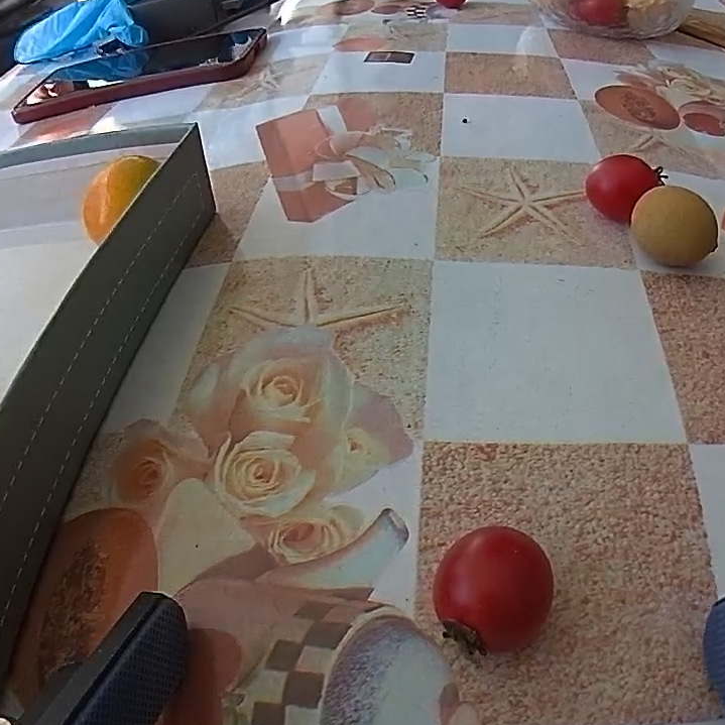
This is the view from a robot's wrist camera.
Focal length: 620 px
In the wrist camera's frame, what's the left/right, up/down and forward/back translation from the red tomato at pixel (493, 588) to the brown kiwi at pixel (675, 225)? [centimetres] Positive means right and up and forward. [+5.9, +8.6, +6.6]
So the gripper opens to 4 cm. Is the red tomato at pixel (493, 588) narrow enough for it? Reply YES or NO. YES.
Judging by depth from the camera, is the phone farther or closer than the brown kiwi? farther
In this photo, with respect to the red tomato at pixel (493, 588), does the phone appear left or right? left
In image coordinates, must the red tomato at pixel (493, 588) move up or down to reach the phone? up
